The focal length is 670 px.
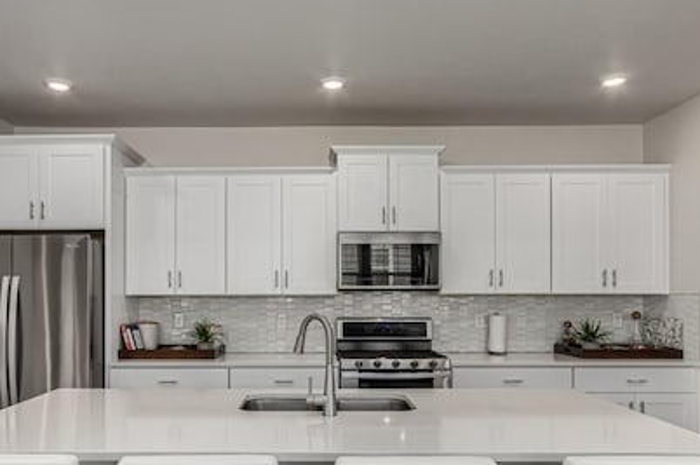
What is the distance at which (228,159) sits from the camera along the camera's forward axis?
5251 mm

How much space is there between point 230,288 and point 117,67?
1.74 meters

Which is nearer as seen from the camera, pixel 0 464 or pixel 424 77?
pixel 0 464

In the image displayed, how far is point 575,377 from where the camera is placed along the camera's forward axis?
179 inches

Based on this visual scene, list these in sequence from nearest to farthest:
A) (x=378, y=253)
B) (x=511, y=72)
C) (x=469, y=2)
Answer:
1. (x=469, y=2)
2. (x=511, y=72)
3. (x=378, y=253)

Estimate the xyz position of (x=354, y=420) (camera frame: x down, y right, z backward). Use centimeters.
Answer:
(68, 1, -239)

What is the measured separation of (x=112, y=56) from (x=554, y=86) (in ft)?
8.81

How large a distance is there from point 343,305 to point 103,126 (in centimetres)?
238

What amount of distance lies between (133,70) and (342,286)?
78.6 inches

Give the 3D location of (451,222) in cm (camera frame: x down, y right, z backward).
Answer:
(-7, 74, -494)

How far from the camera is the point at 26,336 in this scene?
4.06 metres

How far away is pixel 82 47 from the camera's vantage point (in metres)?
3.49

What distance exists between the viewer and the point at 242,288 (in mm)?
4787

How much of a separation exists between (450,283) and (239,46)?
7.69ft

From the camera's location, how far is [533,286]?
495cm

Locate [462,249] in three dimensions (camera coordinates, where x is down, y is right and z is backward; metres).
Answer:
(0.13, 0.82, -4.94)

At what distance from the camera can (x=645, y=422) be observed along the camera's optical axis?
2.43 meters

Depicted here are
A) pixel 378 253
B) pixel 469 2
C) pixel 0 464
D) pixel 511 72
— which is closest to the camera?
pixel 0 464

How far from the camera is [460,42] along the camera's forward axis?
11.7 feet

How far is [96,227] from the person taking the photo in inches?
173

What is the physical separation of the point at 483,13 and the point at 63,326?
3.05m

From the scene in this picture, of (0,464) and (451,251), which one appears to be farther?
(451,251)

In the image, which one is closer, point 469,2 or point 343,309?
point 469,2
